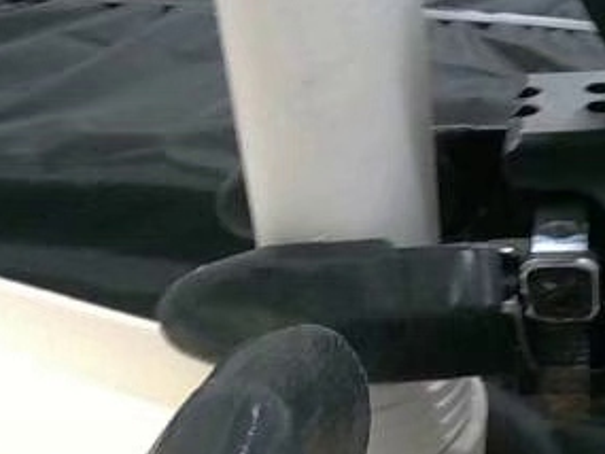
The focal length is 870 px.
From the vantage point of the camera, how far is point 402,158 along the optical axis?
0.162 metres

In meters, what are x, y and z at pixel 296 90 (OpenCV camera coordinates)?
(0.000, -0.024, 0.156)

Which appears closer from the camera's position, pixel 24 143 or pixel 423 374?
pixel 423 374

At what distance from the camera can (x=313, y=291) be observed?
6.03 inches

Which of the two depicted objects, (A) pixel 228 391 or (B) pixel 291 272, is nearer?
(A) pixel 228 391

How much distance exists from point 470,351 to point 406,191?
0.036m

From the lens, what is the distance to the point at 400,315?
0.145 metres

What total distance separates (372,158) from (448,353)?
1.53 inches

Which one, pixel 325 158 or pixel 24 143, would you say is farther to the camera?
pixel 24 143

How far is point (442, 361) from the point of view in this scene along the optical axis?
0.146 m

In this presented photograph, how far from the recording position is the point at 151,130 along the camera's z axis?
0.376 m

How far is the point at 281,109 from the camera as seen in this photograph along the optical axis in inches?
6.25

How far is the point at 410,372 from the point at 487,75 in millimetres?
325

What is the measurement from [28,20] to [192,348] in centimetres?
41.2

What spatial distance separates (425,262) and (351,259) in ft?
0.045

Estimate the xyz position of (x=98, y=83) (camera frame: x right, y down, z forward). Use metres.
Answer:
(-0.094, -0.067, 0.439)

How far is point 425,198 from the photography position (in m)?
0.169

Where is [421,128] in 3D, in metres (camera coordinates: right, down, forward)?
(0.023, -0.019, 0.165)

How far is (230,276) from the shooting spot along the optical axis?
162mm

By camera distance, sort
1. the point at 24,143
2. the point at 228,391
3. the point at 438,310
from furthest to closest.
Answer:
the point at 24,143 → the point at 438,310 → the point at 228,391

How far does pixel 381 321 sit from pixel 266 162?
3.9 cm

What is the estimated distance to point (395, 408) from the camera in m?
0.186

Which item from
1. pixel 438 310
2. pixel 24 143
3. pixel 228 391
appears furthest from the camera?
pixel 24 143
